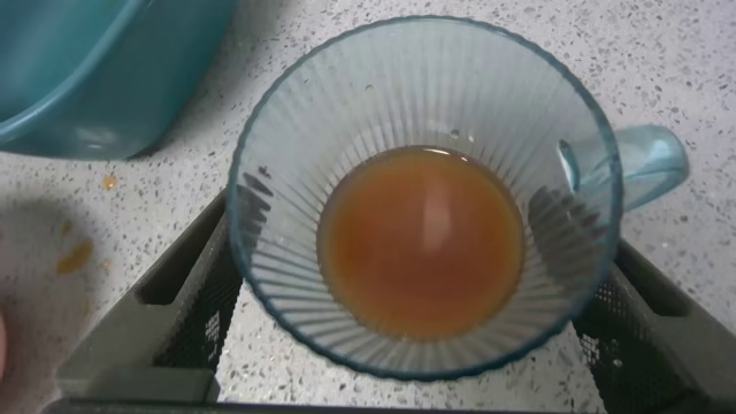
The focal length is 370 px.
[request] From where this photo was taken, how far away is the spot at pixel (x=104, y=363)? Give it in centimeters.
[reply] About 6.6 cm from the camera.
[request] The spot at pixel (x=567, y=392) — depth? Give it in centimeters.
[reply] Maybe 15.6 cm.
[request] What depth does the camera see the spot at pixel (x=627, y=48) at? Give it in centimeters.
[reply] 19.9 cm.
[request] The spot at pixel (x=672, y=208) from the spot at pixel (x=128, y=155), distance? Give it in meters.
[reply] My estimate is 0.283 m.
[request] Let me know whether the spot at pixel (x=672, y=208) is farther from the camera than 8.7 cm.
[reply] yep
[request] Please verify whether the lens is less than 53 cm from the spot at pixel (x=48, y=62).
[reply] yep
